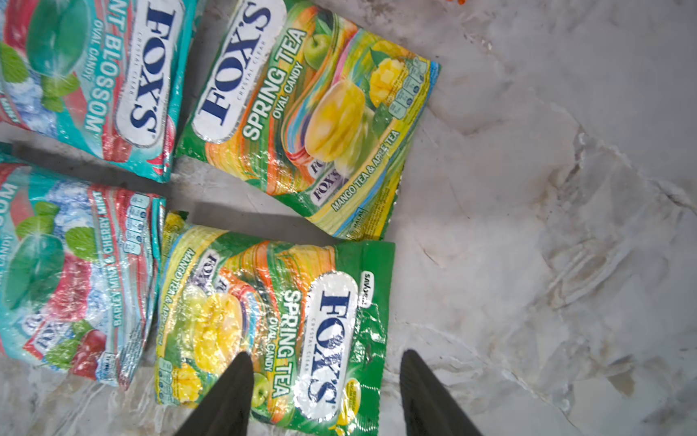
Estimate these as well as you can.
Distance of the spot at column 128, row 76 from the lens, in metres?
0.170 m.
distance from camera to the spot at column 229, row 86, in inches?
6.6 in.
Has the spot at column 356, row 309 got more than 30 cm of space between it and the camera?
No.
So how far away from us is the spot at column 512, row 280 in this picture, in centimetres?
22.0 cm.
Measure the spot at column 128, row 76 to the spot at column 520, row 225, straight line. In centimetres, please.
29.8 cm.
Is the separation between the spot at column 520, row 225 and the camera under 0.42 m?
Yes.
